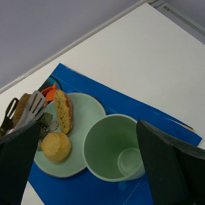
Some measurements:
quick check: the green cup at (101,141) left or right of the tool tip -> right
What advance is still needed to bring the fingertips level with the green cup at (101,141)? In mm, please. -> approx. 43 millimeters
